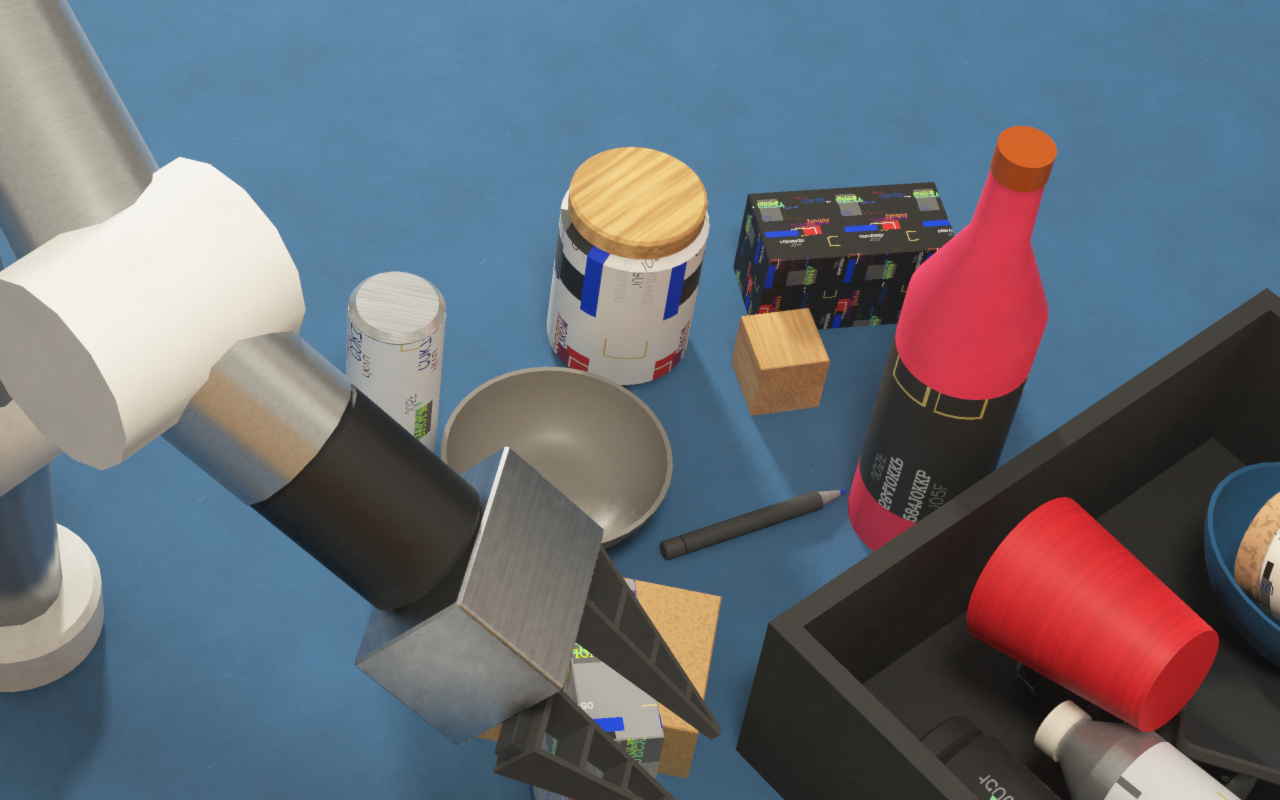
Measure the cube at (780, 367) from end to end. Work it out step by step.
True size ≈ 6.0 cm
Edges: (773, 312), (787, 410)
Apparent size = sqrt((787 - 773)^2 + (410 - 312)^2) = 99 px
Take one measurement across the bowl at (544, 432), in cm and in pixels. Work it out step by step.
True size ≈ 12.8 cm
Edges: (469, 394), (665, 494)
Apparent size = sqrt((665 - 469)^2 + (494 - 394)^2) = 220 px
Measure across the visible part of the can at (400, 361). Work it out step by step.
True size ≈ 5.2 cm
Edges: (346, 357), (441, 364)
Apparent size = sqrt((441 - 346)^2 + (364 - 357)^2) = 95 px
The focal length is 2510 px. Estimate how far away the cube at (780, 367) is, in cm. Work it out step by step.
Depth = focal length * true size / apparent size = 2510 * 6.0 / 99 = 152.1 cm
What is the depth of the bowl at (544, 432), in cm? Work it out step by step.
Depth = focal length * true size / apparent size = 2510 * 12.8 / 220 = 146.0 cm
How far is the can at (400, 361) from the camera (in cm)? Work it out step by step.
Depth = focal length * true size / apparent size = 2510 * 5.2 / 95 = 137.4 cm
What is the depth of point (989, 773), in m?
1.283
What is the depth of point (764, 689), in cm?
130.2
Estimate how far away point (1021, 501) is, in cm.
137.2
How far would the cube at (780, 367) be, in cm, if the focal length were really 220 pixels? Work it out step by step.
Depth = focal length * true size / apparent size = 220 * 6.0 / 99 = 13.3 cm
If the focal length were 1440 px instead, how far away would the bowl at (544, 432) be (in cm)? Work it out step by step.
Depth = focal length * true size / apparent size = 1440 * 12.8 / 220 = 83.8 cm
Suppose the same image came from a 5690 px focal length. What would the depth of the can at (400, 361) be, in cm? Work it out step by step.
Depth = focal length * true size / apparent size = 5690 * 5.2 / 95 = 311.5 cm
